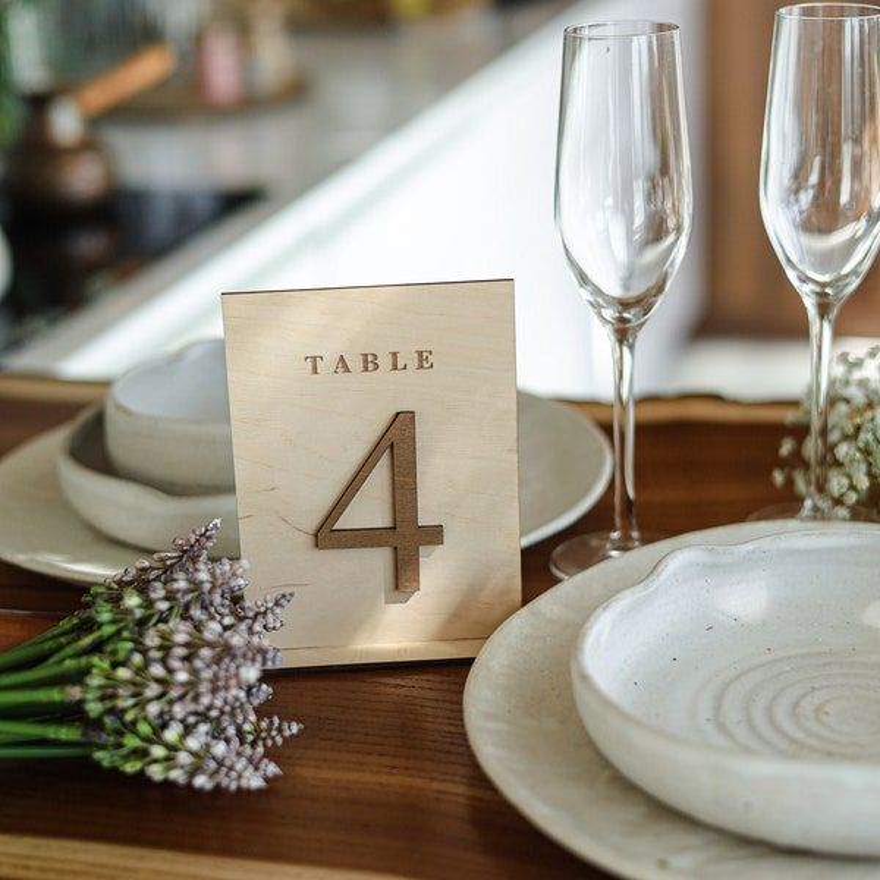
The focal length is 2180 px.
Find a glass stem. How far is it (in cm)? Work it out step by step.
Location: (624, 439)
Opposite edges: (624, 327), (624, 547)
Apparent span = 547 - 327 = 220 px
Actual span ~ 9.7 cm
Distance from the camera = focal length * actual span / apparent span = 2180 * 9.7 / 220 = 96.1 cm
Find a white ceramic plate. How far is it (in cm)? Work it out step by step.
Location: (558, 467)
Opposite edges: (553, 534), (561, 404)
Apparent span = sqrt((561 - 553)**2 + (534 - 404)**2) = 130 px
Actual span ~ 6.2 cm
Distance from the camera = focal length * actual span / apparent span = 2180 * 6.2 / 130 = 104.0 cm
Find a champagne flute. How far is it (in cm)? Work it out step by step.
Location: (621, 216)
Opposite edges: (612, 555), (625, 22)
Apparent span = sqrt((625 - 612)**2 + (555 - 22)**2) = 533 px
Actual span ~ 21.7 cm
Distance from the camera = focal length * actual span / apparent span = 2180 * 21.7 / 533 = 88.8 cm
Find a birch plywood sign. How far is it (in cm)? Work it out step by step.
Location: (379, 464)
Opposite edges: (358, 288), (396, 660)
Apparent span = sqrt((396 - 358)**2 + (660 - 288)**2) = 374 px
Actual span ~ 14.9 cm
Distance from the camera = focal length * actual span / apparent span = 2180 * 14.9 / 374 = 86.9 cm
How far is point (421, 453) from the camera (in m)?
0.869
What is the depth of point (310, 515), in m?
0.869
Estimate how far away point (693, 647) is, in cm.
83.5
